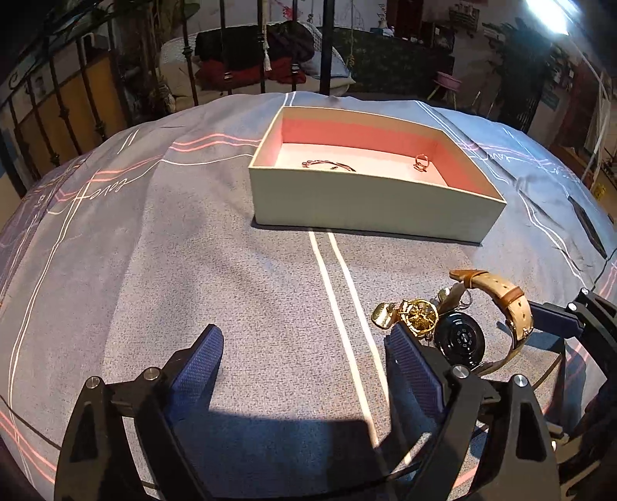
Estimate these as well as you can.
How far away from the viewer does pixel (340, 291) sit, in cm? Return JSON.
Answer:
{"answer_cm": 13.8}
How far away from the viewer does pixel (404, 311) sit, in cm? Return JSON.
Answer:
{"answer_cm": 12.8}
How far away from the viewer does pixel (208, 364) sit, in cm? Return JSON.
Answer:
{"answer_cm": 9.0}
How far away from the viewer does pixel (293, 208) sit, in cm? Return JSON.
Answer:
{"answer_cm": 15.8}
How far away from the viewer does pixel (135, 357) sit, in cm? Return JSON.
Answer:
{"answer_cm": 10.3}
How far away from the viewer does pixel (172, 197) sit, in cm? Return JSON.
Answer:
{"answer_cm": 18.3}
